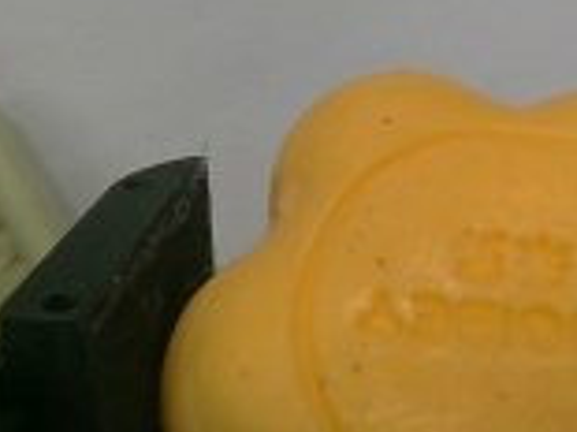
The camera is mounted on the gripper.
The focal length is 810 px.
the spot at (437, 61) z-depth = 21 cm
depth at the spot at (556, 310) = 7 cm
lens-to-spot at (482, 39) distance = 21 cm
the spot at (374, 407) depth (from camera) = 7 cm
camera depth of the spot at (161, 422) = 8 cm
